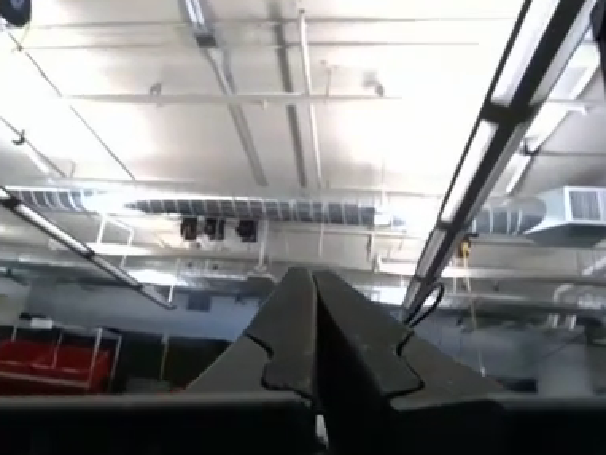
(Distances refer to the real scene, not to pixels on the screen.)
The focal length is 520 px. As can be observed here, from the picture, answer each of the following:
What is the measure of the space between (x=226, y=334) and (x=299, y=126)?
3.208 meters

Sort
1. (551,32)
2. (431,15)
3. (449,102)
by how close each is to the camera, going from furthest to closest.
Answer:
1. (449,102)
2. (431,15)
3. (551,32)

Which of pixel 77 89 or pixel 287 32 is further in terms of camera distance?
pixel 77 89

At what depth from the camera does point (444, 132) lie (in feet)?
9.117

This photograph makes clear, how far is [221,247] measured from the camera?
433.7 centimetres

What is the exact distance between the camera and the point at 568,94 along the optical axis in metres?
2.248

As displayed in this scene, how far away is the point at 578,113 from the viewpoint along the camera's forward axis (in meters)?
2.356

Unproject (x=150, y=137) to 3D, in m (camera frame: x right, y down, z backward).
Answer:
(-0.988, -0.580, -3.242)

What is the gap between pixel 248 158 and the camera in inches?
130.24

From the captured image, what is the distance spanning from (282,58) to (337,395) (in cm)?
252.6

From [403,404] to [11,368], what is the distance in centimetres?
559.6

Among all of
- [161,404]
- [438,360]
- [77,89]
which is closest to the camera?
[161,404]

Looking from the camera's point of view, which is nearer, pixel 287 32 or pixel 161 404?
pixel 161 404

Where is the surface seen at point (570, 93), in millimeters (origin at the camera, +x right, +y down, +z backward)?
(1129, -573, -2241)

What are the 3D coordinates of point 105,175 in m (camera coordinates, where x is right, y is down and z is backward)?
(-1.483, -0.388, -3.754)

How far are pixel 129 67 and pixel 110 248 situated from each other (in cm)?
215.3

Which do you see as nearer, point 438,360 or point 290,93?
point 438,360

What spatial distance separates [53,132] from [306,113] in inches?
69.83

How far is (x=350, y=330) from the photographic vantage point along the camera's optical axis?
3.07 inches

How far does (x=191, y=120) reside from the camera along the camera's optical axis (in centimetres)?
301.9

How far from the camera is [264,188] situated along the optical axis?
140.90 inches

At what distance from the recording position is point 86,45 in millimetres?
2579

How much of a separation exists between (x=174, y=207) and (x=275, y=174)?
2.658 feet
